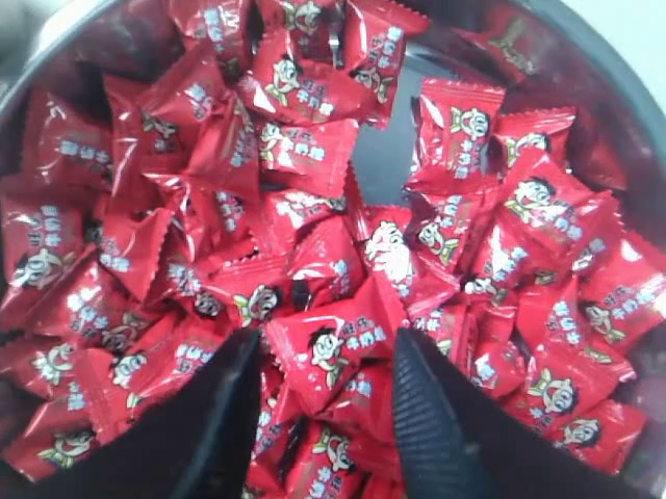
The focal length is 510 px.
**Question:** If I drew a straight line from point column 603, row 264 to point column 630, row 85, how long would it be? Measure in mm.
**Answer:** 56

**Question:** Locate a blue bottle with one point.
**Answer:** no blue bottle in this image

